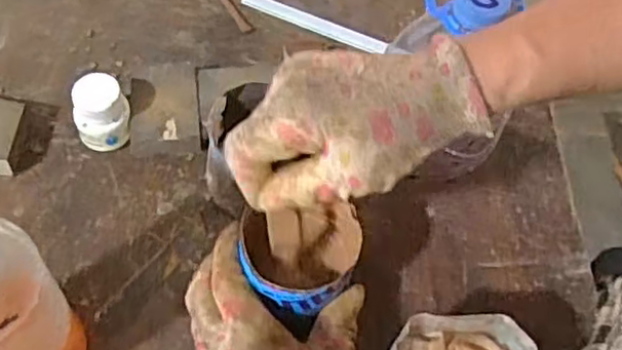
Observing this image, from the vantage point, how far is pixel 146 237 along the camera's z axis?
17.87 inches

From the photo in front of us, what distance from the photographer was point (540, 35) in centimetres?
33.5

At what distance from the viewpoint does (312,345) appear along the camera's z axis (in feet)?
1.25

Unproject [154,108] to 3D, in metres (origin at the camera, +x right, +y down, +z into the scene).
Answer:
(-0.115, -0.049, 0.485)

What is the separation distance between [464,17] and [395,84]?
0.12 metres

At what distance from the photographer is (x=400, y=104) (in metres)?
0.32

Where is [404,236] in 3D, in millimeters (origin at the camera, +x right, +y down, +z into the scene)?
(63, 41, 476)

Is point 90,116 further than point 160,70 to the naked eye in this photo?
No

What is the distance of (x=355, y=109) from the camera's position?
31.4 cm

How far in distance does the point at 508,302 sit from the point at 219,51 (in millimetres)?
284

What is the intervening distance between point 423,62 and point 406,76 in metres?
0.01

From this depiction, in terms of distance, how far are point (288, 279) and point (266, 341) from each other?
47 millimetres

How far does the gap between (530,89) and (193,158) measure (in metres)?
0.25

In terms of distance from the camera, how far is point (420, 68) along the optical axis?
0.33 metres

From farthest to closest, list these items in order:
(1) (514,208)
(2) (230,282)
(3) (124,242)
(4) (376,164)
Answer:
1. (1) (514,208)
2. (3) (124,242)
3. (2) (230,282)
4. (4) (376,164)

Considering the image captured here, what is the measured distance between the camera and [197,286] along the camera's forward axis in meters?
0.40

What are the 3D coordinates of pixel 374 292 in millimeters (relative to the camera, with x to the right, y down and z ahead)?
(41, 76, 459)

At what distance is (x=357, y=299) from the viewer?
1.341 ft

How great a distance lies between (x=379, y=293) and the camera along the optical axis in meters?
0.46

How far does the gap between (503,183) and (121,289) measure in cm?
27.7

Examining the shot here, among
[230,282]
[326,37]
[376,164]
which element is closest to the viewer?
[376,164]

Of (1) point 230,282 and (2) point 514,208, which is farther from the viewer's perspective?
(2) point 514,208

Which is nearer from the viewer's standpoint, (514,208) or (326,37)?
(514,208)
